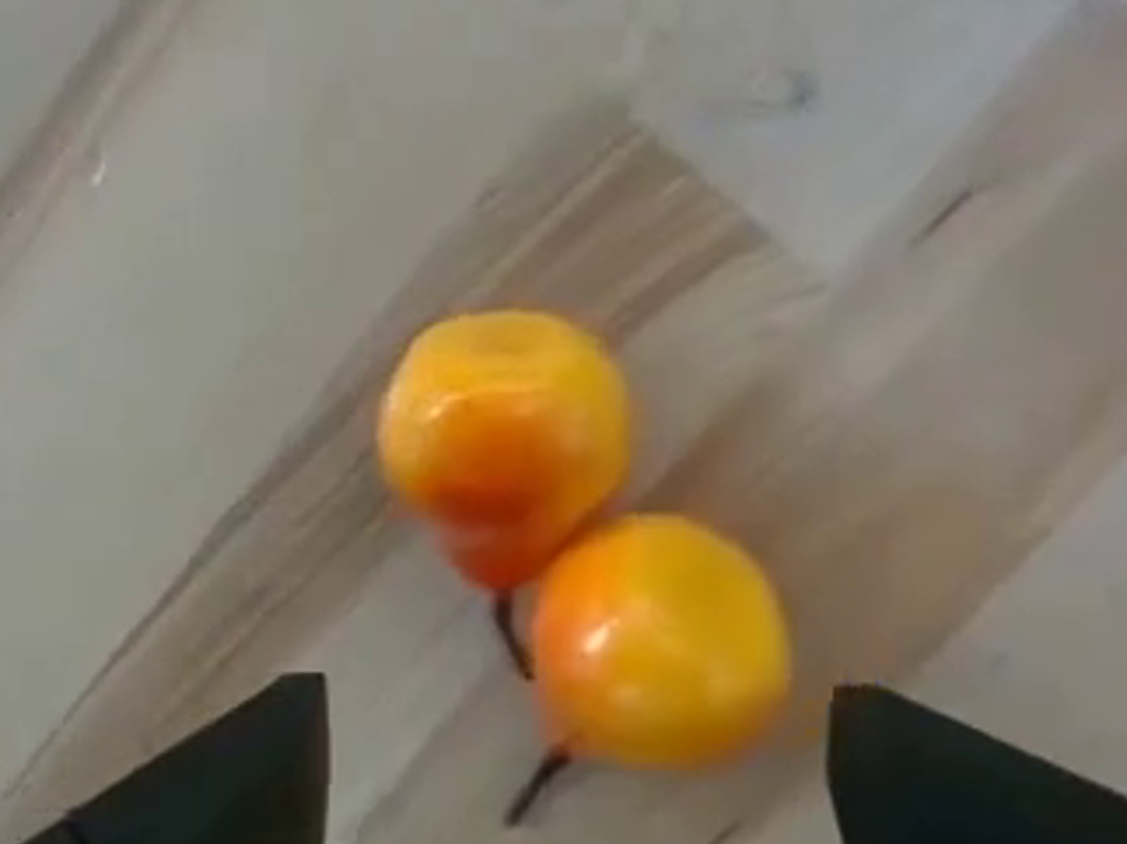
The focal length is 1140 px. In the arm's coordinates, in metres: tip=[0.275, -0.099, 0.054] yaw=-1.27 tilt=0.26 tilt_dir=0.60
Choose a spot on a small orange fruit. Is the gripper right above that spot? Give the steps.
Small orange fruit: pixel (659, 628)
Going straight down, the gripper lands at: (582, 678)
Error right in the image ≈ 0.008 m
Error up in the image ≈ 0.006 m
Image right, in the arm's axes = (cos(yaw), sin(yaw)) = (cos(-1.27), sin(-1.27)) = (0.296, -0.955)
Image up, in the arm's axes = (-sin(yaw), cos(yaw)) = (0.955, 0.296)
Move = error right × image right + error up × image up = 0.008 × (0.296, -0.955) + 0.006 × (0.955, 0.296) = (0.008, -0.006) m
New position = tip + move = (0.275, -0.099) + (0.008, -0.006) = (0.283, -0.105) m
Distance to move = √(0.008² + (-0.006)²) = 0.010 m
Lined up (within 0.02 m)? 0.010 < 0.02, so yes
